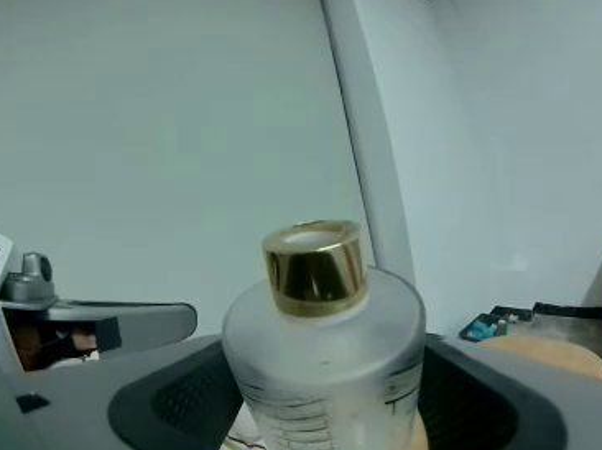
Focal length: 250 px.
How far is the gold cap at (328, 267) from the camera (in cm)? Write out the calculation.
Physical size ≈ 3.1 cm
Endpoints: (268, 275), (363, 263)
Apparent size = √((363 − 268)² + (275 − 263)²) = 96 px
Distance = focal length × physical size ÷ apparent size = 250 × 3.1 ÷ 96 = 8.1 cm
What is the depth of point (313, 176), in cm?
105.7
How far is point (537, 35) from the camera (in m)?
1.173
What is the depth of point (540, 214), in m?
1.411
